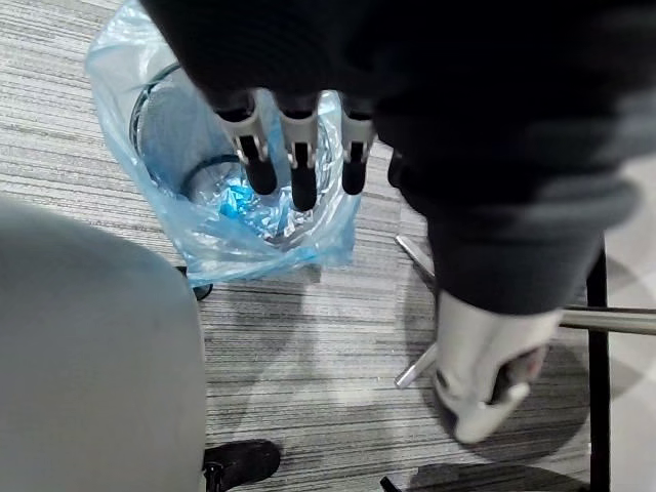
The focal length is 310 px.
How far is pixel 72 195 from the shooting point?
0.48 metres

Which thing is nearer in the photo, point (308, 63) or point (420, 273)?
point (308, 63)

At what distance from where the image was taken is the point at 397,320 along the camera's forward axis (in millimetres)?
658

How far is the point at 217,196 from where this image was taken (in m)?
0.53

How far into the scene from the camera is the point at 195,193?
0.52m

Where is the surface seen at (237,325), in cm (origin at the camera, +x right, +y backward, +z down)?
(-17.6, -54.6, 12.5)

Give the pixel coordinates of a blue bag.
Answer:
[256, 231]

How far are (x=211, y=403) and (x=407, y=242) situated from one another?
48.1 cm

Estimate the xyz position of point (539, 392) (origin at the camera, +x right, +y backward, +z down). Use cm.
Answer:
(50.0, -76.2, 33.9)

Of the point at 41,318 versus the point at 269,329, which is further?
the point at 269,329

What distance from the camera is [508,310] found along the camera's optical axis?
49mm

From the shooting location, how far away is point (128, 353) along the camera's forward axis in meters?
0.09

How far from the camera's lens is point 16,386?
7.9 cm

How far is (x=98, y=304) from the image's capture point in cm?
8.4

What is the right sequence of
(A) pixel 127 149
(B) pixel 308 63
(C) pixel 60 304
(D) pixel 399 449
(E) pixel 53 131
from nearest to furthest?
(B) pixel 308 63 < (C) pixel 60 304 < (A) pixel 127 149 < (E) pixel 53 131 < (D) pixel 399 449

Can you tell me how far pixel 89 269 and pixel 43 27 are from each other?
2.265 ft

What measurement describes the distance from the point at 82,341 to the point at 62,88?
61.2cm

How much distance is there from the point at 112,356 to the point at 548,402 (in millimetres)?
962
